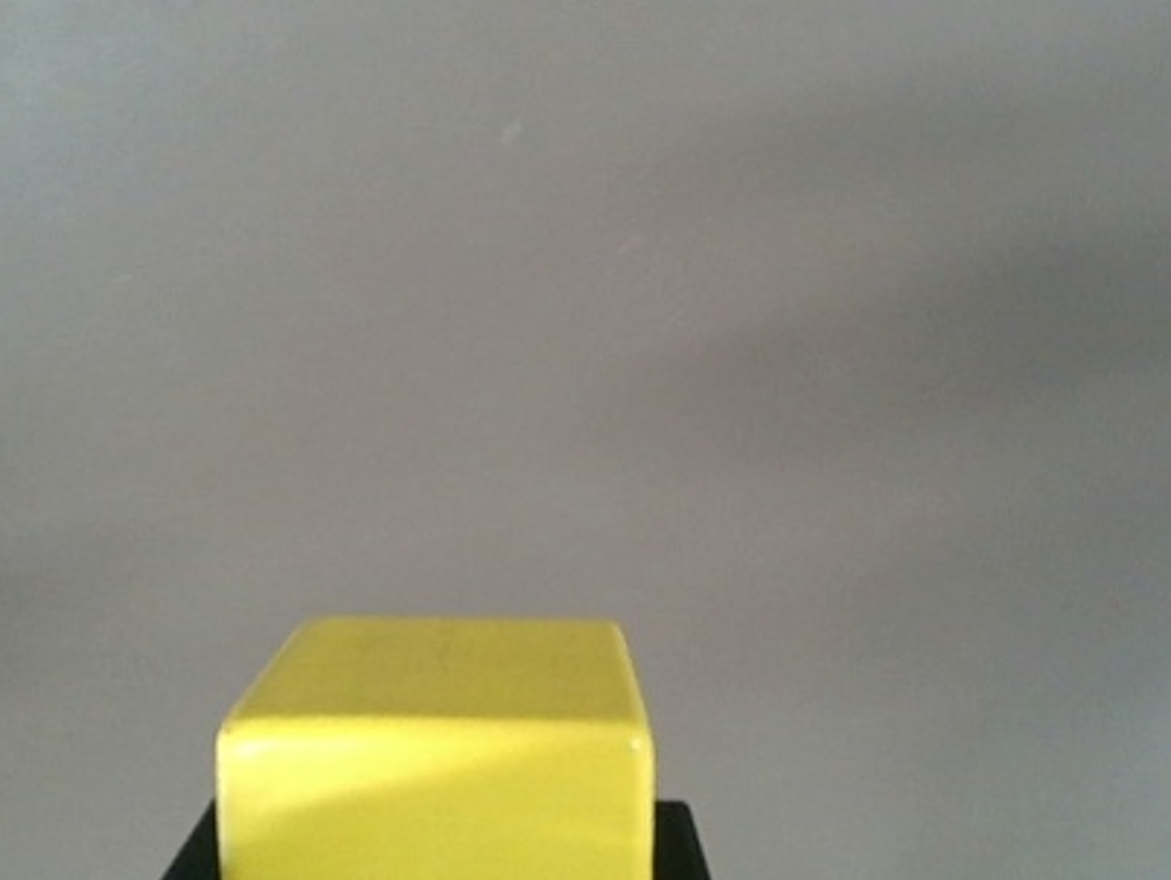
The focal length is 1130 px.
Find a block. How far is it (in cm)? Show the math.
Position in the image: (435, 858)
Endpoints: (222, 872), (651, 872)
Size in the image = 651 - 222 = 429 px
Physical size ≈ 5.1 cm
Depth = focal length × physical size / size in the image = 1130 × 5.1 / 429 = 13.4 cm
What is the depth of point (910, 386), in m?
0.498
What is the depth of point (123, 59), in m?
0.436
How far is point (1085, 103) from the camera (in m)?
0.456
